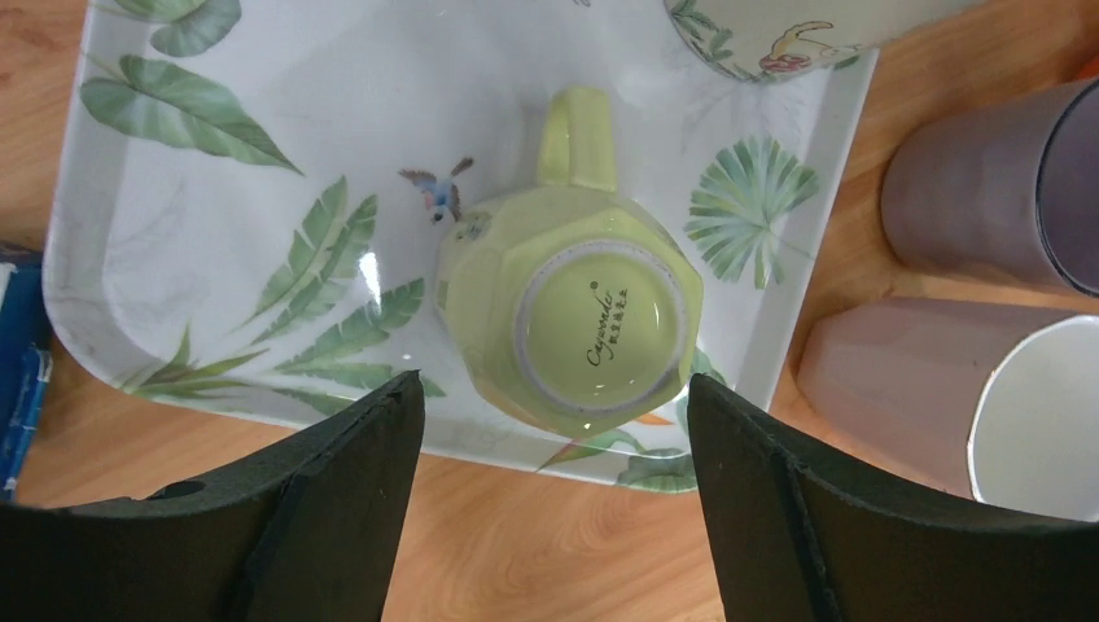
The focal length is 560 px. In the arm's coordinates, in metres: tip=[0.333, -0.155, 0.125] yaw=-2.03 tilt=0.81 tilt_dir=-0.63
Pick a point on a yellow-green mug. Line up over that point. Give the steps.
Yellow-green mug: pixel (570, 281)
Spot straight below the gripper: (554, 381)
Offset right in the image ≈ 0.004 m
Offset up in the image ≈ 0.026 m
Image right, in the arm's axes = (cos(yaw), sin(yaw)) = (cos(-2.03), sin(-2.03)) = (-0.443, -0.896)
Image up, in the arm's axes = (-sin(yaw), cos(yaw)) = (0.896, -0.443)
Move = offset right * image right + offset up * image up = 0.004 * (-0.443, -0.896) + 0.026 * (0.896, -0.443) = (0.022, -0.015) m
Target = tip + move = (0.333, -0.155) + (0.022, -0.015) = (0.355, -0.170) m
Length of the move = sqrt(0.022^2 + (-0.015)^2) = 0.027 m
Lined up already (within 0.02 m)? 0.027 >= 0.02, so no
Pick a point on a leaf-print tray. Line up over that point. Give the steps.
Leaf-print tray: pixel (296, 130)
Spot straight below the gripper: (554, 381)
Offset right in the image ≈ -0.088 m
Offset up in the image ≈ 0.084 m
Image right, in the arm's axes = (cos(yaw), sin(yaw)) = (cos(-2.03), sin(-2.03)) = (-0.443, -0.896)
Image up, in the arm's axes = (-sin(yaw), cos(yaw)) = (0.896, -0.443)
Move = offset right * image right + offset up * image up = -0.088 * (-0.443, -0.896) + 0.084 * (0.896, -0.443) = (0.114, 0.042) m
Target = tip + move = (0.333, -0.155) + (0.114, 0.042) = (0.447, -0.113) m
Length of the move = sqrt(0.114^2 + 0.042^2) = 0.121 m
Lined up already (within 0.02 m)? 0.121 >= 0.02, so no
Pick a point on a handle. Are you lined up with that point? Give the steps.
Handle: pixel (578, 141)
Spot straight below the gripper: (554, 381)
Offset right in the image ≈ 0.013 m
Offset up in the image ≈ 0.070 m
Image right, in the arm's axes = (cos(yaw), sin(yaw)) = (cos(-2.03), sin(-2.03)) = (-0.443, -0.896)
Image up, in the arm's axes = (-sin(yaw), cos(yaw)) = (0.896, -0.443)
Move = offset right * image right + offset up * image up = 0.013 * (-0.443, -0.896) + 0.070 * (0.896, -0.443) = (0.057, -0.043) m
Target = tip + move = (0.333, -0.155) + (0.057, -0.043) = (0.390, -0.198) m
Length of the move = sqrt(0.057^2 + (-0.043)^2) = 0.071 m
Lined up (within 0.02 m)? 0.071 >= 0.02, so no
